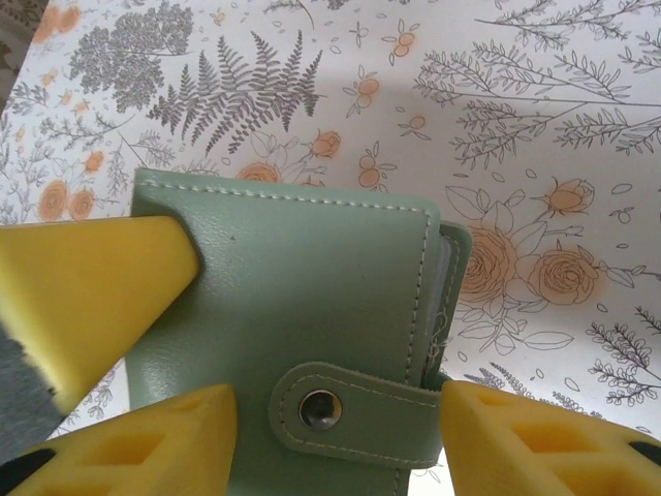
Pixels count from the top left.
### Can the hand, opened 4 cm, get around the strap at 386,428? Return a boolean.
true

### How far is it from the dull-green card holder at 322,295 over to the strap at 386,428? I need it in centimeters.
3.5 cm

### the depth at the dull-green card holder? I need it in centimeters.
9.4 cm

